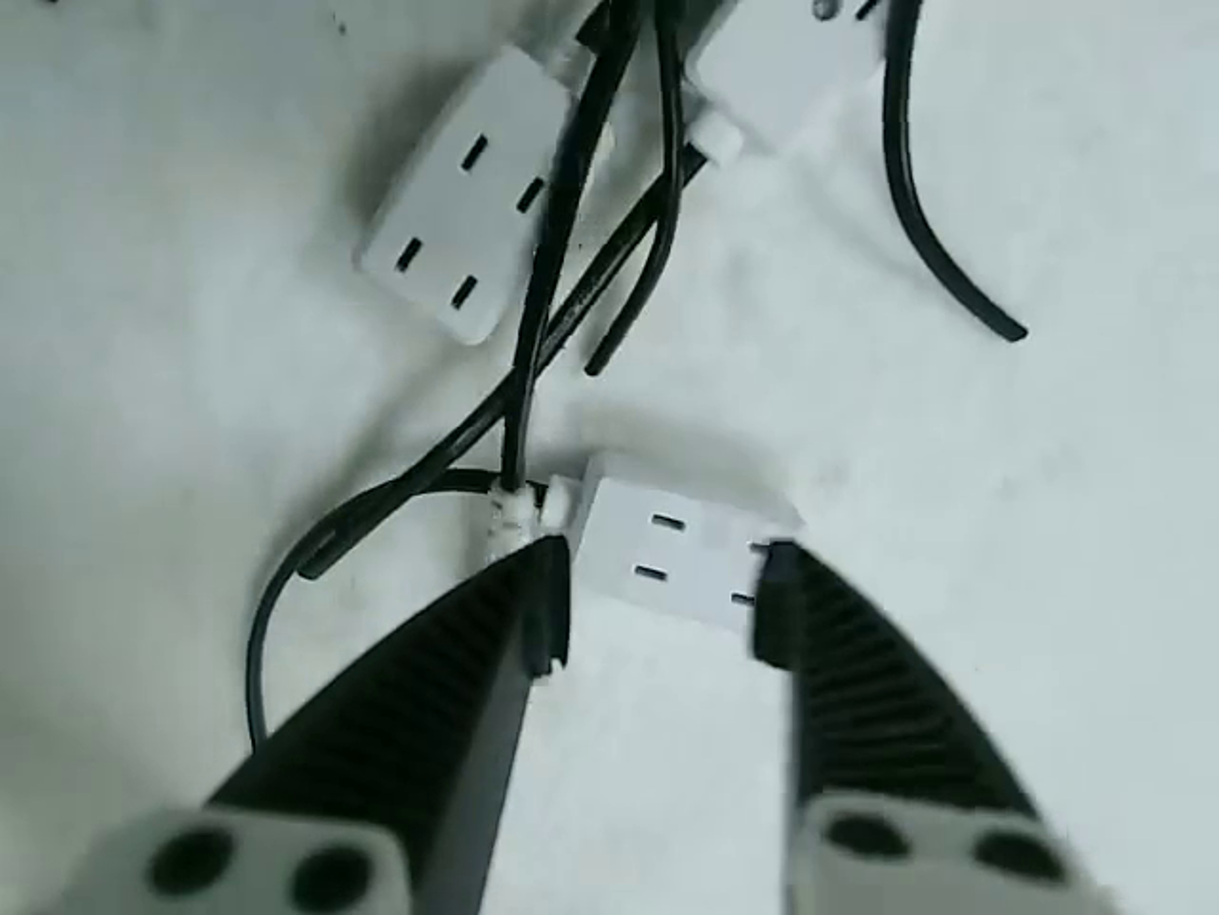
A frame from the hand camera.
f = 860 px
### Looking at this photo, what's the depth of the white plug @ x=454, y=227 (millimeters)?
170 mm

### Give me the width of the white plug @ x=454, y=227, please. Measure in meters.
0.027 m

